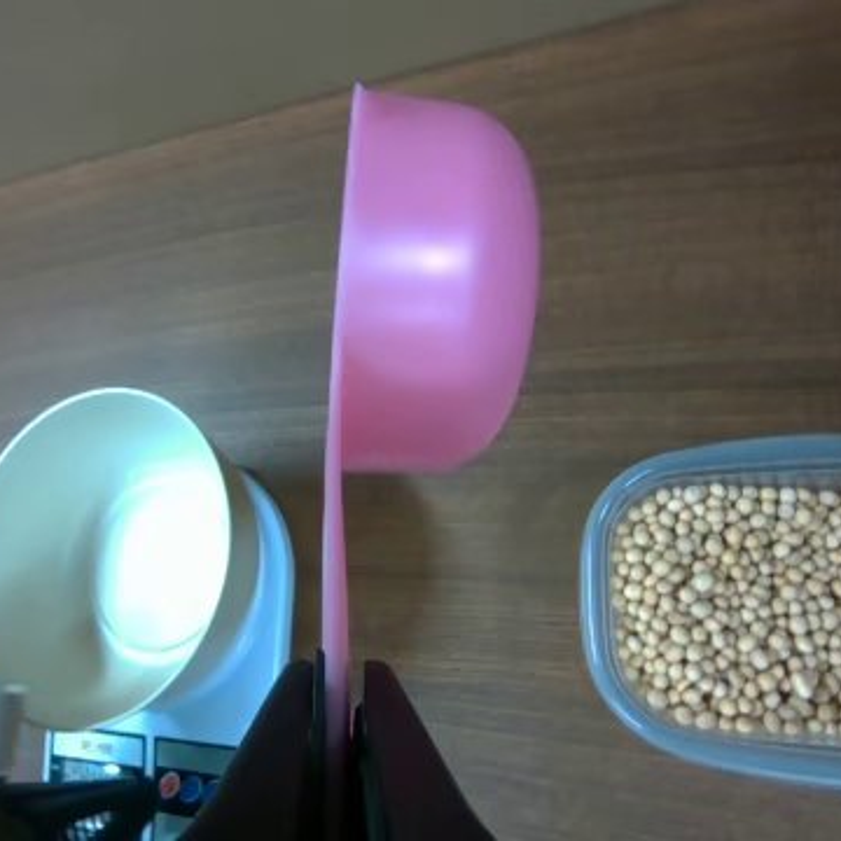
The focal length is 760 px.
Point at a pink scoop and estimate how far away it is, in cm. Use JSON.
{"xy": [431, 258], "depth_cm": 10.4}
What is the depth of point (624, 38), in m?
0.450
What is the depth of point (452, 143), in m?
0.106
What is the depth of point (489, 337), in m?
0.108
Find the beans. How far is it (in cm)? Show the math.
Pixel: (816, 610)
Edge pixels: (809, 731), (822, 491)
Span in the image = √((822 − 809)² + (731 − 491)²) = 240 px
Real span ≈ 9.2 cm
Distance = focal length × real span ÷ span in the image = 760 × 9.2 ÷ 240 = 29.1 cm
